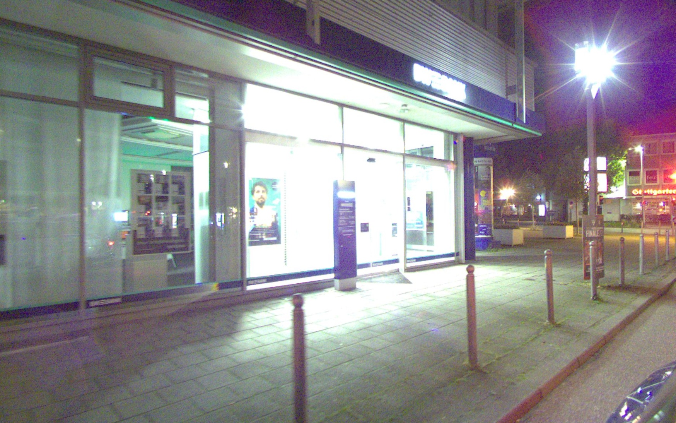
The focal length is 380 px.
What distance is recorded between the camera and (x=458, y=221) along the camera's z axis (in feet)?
34.9

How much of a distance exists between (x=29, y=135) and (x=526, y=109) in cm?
1007

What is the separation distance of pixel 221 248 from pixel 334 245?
6.59ft

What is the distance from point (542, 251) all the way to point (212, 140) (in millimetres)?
11907

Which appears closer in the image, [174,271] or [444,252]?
[174,271]

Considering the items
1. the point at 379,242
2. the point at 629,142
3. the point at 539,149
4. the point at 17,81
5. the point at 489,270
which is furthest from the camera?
the point at 539,149

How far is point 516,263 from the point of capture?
10296 mm

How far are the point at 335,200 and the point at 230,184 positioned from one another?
6.31ft

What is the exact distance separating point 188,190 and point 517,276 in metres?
6.80

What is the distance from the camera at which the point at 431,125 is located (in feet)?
31.8

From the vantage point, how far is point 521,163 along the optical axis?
61322 mm

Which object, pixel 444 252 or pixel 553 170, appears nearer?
pixel 444 252

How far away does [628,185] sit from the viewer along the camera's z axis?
4640 centimetres

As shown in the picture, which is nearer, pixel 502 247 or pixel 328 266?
pixel 328 266

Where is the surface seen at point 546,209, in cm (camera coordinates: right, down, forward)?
(3007, -21, 5617)

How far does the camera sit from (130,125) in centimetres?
828

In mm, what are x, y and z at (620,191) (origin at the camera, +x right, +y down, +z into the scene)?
(34232, -2353, 47282)

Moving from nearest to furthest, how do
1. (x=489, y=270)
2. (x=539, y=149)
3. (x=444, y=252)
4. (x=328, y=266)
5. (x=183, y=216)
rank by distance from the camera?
(x=183, y=216) → (x=328, y=266) → (x=489, y=270) → (x=444, y=252) → (x=539, y=149)

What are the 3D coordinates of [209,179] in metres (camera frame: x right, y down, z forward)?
(-2.19, -0.53, 6.49)

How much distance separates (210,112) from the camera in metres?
6.45

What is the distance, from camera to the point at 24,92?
13.8ft

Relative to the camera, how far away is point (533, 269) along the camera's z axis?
9.34 metres

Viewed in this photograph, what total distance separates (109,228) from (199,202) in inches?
70.9
